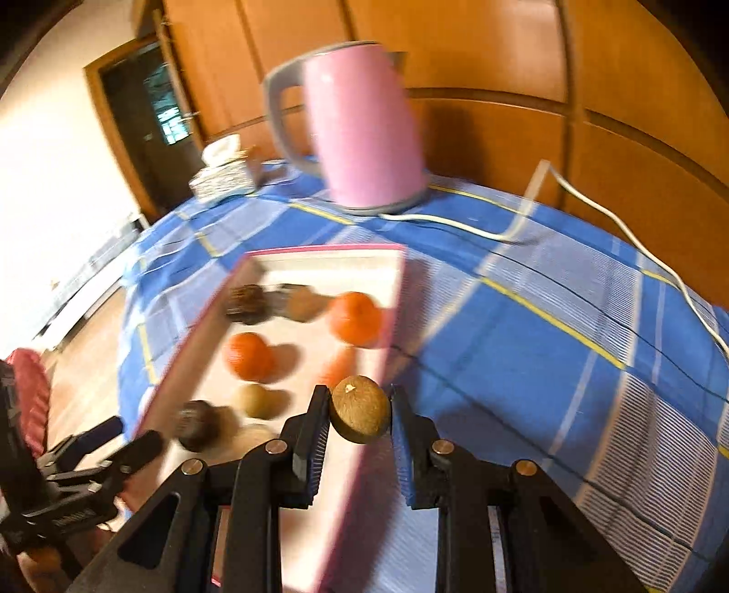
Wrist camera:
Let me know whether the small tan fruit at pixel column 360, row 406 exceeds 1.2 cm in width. yep
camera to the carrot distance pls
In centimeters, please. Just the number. 19.9
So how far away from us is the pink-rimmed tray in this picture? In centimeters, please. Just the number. 23.6
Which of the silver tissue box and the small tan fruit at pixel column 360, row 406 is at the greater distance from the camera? silver tissue box
